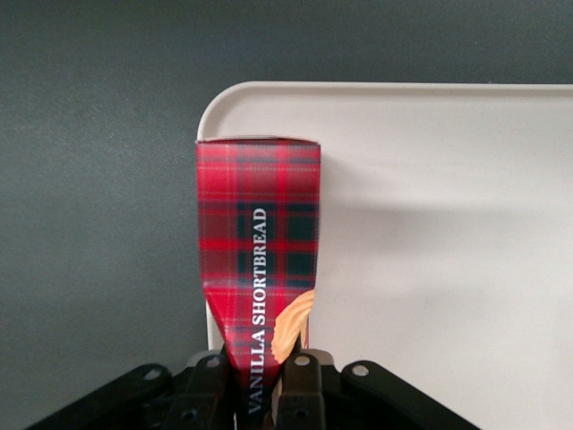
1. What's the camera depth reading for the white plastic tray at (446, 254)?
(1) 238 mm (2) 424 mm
1
